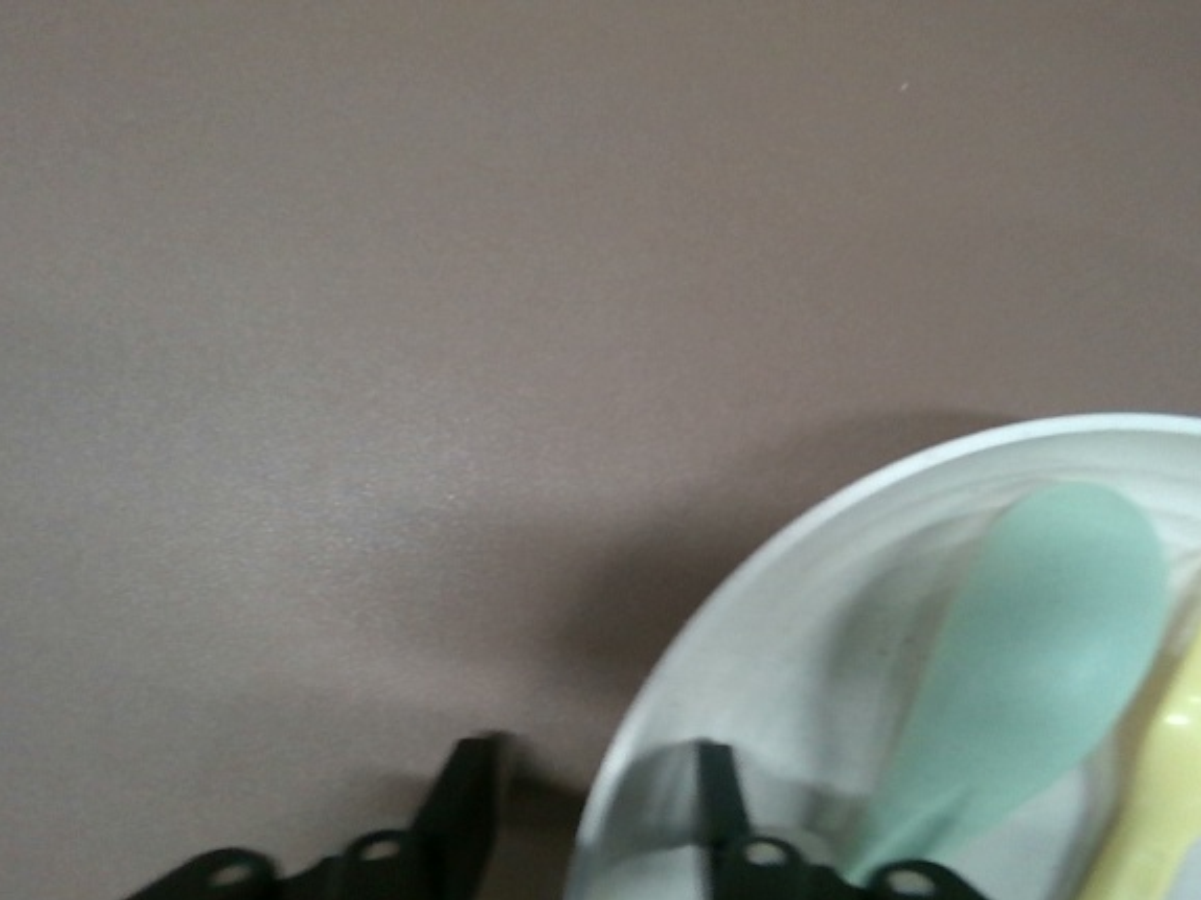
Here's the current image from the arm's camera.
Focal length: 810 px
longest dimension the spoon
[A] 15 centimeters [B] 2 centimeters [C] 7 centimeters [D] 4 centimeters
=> C
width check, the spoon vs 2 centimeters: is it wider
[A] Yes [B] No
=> A
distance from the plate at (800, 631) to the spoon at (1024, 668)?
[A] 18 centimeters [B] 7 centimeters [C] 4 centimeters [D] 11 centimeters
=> C
